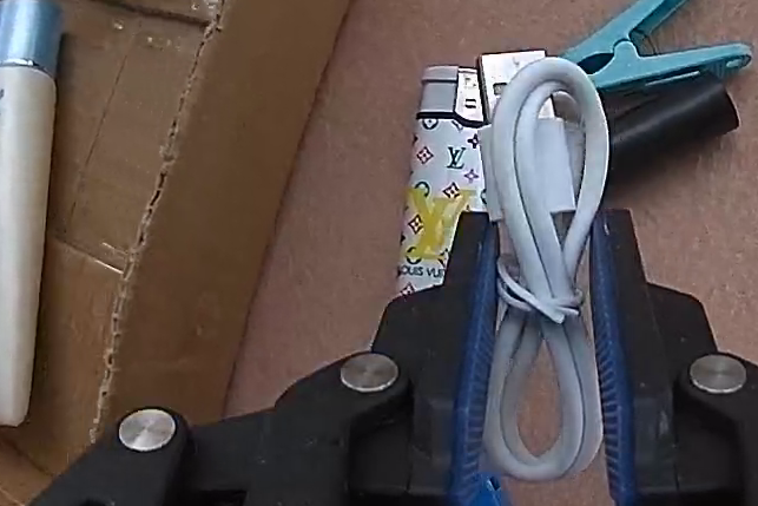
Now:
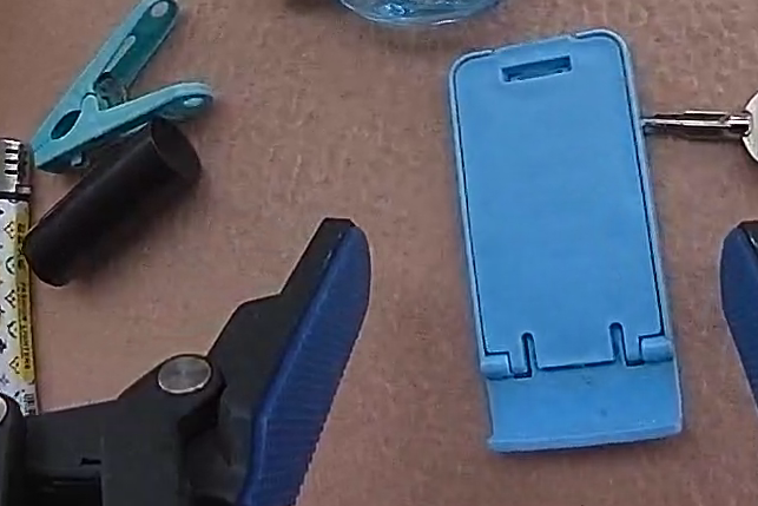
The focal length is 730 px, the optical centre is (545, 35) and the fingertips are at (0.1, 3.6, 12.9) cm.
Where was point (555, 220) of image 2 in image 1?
out of view
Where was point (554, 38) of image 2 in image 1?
out of view
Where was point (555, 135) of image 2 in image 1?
out of view
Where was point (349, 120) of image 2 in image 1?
out of view
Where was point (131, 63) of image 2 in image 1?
[652, 22]
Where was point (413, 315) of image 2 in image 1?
out of view
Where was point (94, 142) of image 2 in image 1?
[624, 85]
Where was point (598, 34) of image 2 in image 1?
out of view
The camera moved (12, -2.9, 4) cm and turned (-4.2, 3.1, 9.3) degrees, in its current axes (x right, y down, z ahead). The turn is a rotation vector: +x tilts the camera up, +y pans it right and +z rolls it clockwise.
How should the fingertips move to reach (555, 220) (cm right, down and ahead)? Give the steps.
Match in image 1: out of view, so can't triangulate
Depth ≈ 13.3 cm
Right of the camera = (x − centre x) × depth / focal length = (555 − 545) × 13.3 / 730 = 0.2 cm
Down from the camera = (y − centre y) × depth / focal length = (220 − 35) × 13.3 / 730 = 3.4 cm
Offset = (right, down, depth) − fingertips = (0.2, 3.4, 13.3) − (0.1, 3.6, 12.9) = (0.1, -0.2, 0.4) cm
Is that point where the fingertips would close? yes
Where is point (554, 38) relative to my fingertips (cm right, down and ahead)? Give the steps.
Match in image 1: out of view, so can't triangulate
Depth ≈ 15.0 cm
Right of the camera = (x − centre x) × depth / focal length = (554 − 545) × 15.0 / 730 = 0.2 cm
Down from the camera = (y − centre y) × depth / focal length = (38 − 35) × 15.0 / 730 = 0.1 cm
Offset = (right, down, depth) − fingertips = (0.2, 0.1, 15.0) − (0.1, 3.6, 12.9) = (0.1, -3.5, 2.1) cm
Is that point where the fingertips would close? no
